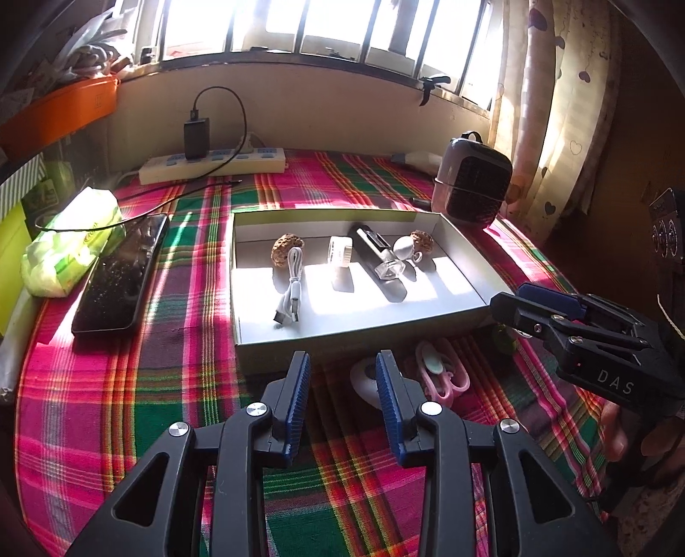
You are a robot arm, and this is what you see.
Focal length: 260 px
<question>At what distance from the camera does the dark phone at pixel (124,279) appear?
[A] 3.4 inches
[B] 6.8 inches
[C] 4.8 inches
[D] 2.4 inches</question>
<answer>B</answer>
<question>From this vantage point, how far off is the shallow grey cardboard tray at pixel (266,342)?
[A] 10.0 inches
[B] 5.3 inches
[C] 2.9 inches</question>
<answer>B</answer>
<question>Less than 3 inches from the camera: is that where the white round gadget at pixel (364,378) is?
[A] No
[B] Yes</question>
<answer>A</answer>
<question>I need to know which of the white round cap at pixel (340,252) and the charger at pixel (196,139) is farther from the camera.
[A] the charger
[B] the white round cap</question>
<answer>A</answer>
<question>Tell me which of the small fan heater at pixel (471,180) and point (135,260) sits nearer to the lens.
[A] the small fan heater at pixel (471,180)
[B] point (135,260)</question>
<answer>B</answer>
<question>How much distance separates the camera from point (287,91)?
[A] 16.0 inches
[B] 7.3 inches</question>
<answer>A</answer>
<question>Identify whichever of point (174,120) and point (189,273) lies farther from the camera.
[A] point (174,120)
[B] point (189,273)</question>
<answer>A</answer>
